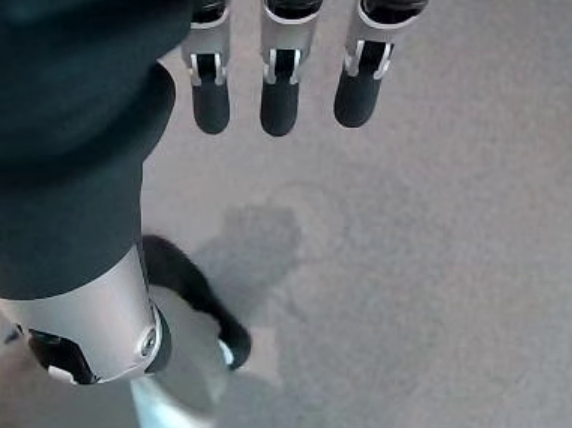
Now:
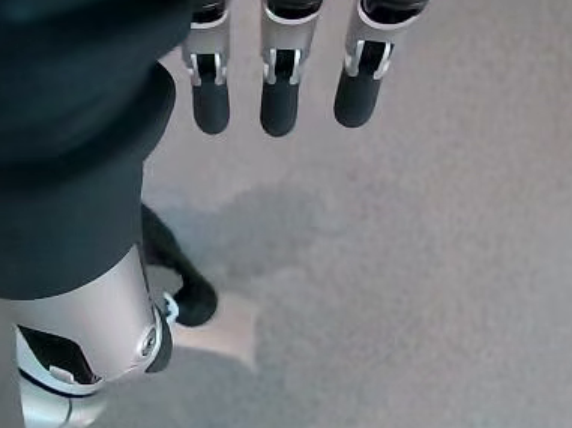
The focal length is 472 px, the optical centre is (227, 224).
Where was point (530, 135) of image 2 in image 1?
[549, 166]
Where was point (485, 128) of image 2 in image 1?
[505, 161]
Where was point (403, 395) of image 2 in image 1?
out of view
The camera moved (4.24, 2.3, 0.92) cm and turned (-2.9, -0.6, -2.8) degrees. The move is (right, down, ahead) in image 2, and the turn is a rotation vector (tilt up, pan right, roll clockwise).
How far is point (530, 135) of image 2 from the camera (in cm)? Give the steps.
Same point in image 1: (549, 166)
Lens distortion: small
Corrected for the turn = (549, 166) rotated by (2.9, 0.6, 2.8) degrees = (562, 157)
Parallax in x = 562 - 530 = 32 px
Pixels from centre = 562 - 227 = 335 px
Depth = (focal length · move right - pixels from centre · move ahead) / parallax = (472 · 4.24 - 335 · 0.92) / 32 = (2001.28 - 308.2) / 32 = 1693.08 / 32 = 52.9 cm
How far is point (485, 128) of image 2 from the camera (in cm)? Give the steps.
Same point in image 1: (505, 161)
Lens distortion: small
Corrected for the turn = (505, 161) rotated by (2.9, 0.6, 2.8) degrees = (517, 150)
Parallax in x = 517 - 485 = 32 px
Pixels from centre = 517 - 227 = 290 px
Depth = (focal length · move right - pixels from centre · move ahead) / parallax = (472 · 4.24 - 290 · 0.92) / 32 = (2001.28 - 266.8) / 32 = 1734.48 / 32 = 54.2 cm
